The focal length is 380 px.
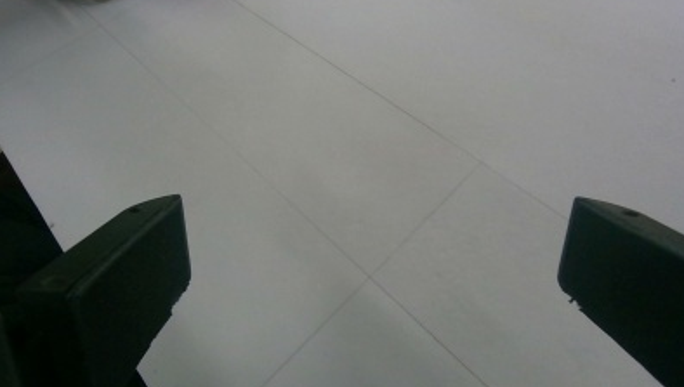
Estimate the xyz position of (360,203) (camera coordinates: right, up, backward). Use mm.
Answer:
(10, -6, -211)

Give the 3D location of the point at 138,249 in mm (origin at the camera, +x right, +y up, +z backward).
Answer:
(-38, -10, -69)

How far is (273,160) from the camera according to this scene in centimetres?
22.9

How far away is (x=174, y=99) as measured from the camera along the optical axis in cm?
26.0

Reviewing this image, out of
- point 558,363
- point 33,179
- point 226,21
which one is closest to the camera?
point 558,363

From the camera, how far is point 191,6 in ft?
1.016

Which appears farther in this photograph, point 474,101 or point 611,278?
point 474,101

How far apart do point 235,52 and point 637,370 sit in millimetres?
297

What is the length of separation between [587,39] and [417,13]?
11.9 cm

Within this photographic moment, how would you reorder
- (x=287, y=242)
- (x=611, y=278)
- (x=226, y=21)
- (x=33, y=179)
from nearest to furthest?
(x=611, y=278), (x=287, y=242), (x=33, y=179), (x=226, y=21)

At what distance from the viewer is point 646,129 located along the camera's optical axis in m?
0.220

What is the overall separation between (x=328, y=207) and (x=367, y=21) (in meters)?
0.158

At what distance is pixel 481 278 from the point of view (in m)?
0.186

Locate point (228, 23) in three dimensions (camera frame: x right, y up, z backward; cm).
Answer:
(-9.0, 13.5, -29.5)

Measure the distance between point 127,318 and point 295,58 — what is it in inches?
9.36

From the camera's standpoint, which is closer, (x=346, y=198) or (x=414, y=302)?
(x=414, y=302)

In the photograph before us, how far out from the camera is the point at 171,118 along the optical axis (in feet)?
0.826

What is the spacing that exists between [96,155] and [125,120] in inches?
1.19

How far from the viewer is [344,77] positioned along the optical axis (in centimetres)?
25.8

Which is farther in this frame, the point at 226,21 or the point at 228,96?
the point at 226,21

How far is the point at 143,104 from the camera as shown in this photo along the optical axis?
26.0 cm

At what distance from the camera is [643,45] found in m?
0.251

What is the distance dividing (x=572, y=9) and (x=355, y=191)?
217mm
